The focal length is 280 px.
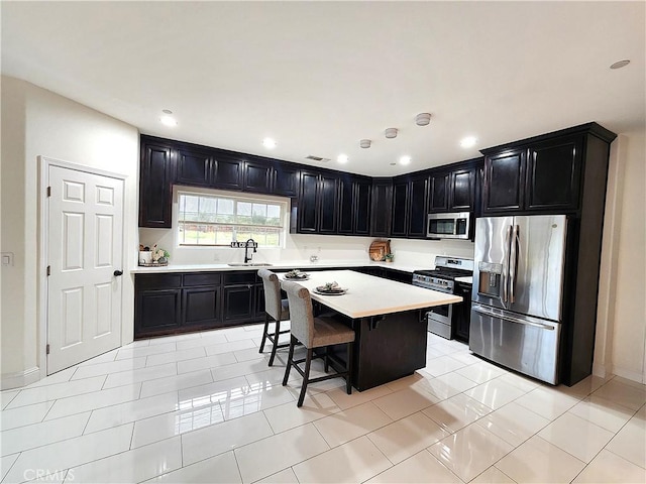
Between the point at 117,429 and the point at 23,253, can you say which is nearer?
the point at 117,429

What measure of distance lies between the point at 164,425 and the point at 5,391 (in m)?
1.54

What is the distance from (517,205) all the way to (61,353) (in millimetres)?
5014

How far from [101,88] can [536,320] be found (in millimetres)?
4702

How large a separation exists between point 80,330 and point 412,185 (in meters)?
5.07

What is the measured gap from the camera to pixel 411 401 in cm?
243

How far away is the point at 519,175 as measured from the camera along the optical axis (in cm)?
315

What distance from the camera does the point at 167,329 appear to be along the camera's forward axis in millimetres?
3666

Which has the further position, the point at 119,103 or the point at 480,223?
the point at 480,223

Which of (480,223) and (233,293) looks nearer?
(480,223)

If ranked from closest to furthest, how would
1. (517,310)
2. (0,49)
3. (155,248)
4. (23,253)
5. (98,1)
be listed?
(98,1)
(0,49)
(23,253)
(517,310)
(155,248)

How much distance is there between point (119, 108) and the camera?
9.26ft

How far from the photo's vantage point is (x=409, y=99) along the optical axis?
2357mm

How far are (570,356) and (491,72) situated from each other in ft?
9.20

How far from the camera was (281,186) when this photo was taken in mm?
4637

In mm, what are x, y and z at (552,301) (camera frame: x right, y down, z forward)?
(2289, 599, 2773)

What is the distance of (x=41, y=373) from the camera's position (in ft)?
8.39

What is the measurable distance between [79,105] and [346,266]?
161 inches

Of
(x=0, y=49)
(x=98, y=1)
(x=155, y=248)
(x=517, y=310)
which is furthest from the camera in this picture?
(x=155, y=248)

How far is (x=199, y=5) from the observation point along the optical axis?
4.84ft

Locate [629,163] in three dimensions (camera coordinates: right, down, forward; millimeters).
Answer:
(3234, -826, 2938)

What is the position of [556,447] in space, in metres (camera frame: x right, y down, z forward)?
(1.65, 1.45, 1.96)

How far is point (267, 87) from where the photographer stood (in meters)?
2.27
